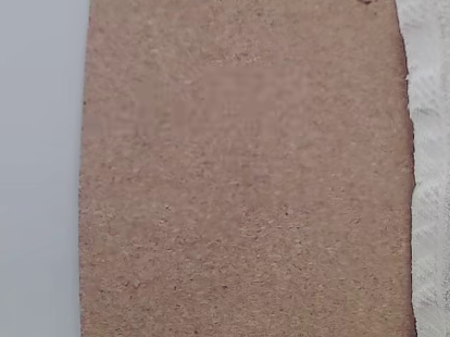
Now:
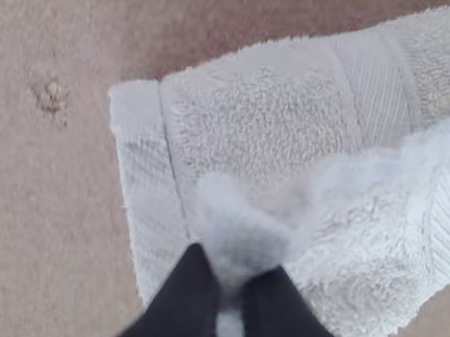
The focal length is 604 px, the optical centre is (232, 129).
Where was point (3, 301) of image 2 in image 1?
[301, 178]
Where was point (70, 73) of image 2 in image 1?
out of view
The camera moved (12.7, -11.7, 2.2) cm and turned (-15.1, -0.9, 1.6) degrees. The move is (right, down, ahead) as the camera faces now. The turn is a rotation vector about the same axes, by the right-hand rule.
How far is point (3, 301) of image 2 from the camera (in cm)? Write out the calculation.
Match in image 1: (301, 178)
Lens distortion: too large to triangulate
Depth ≈ 22.2 cm
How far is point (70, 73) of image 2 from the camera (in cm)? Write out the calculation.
Match in image 1: out of view, so can't triangulate
Depth ≈ 20.9 cm
